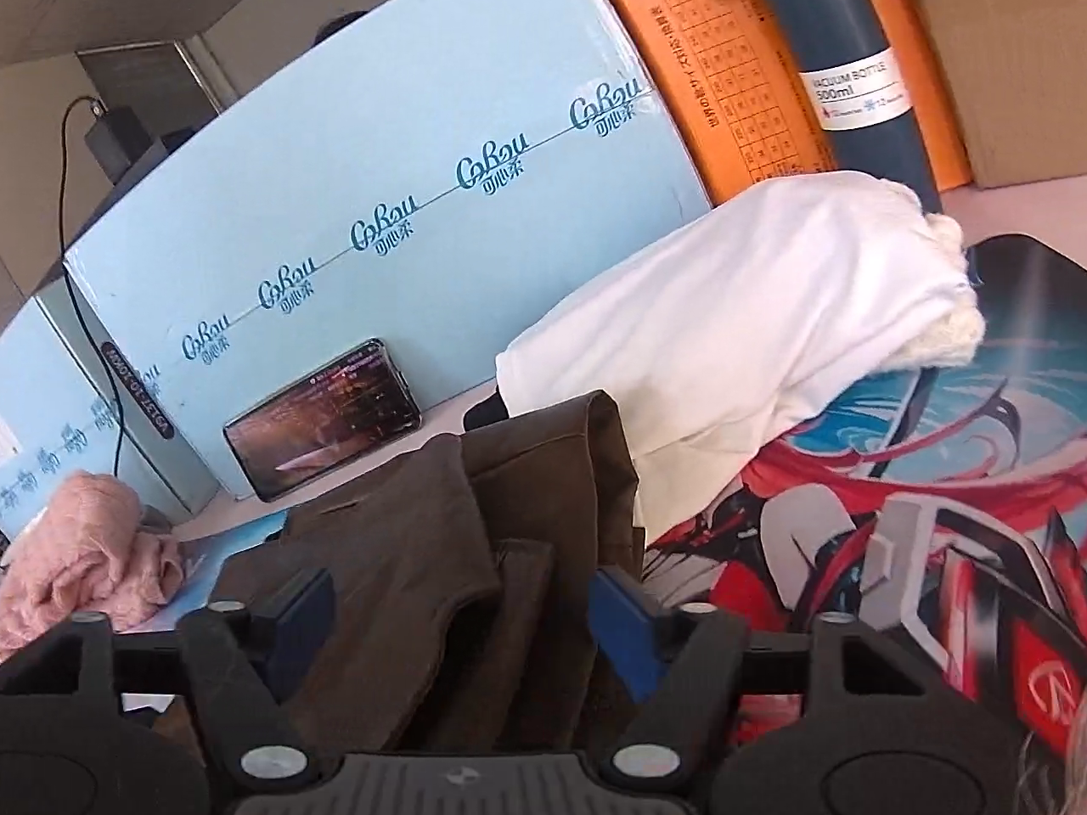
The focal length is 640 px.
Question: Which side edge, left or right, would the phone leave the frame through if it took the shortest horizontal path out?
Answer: left

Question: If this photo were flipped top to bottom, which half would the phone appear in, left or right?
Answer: left

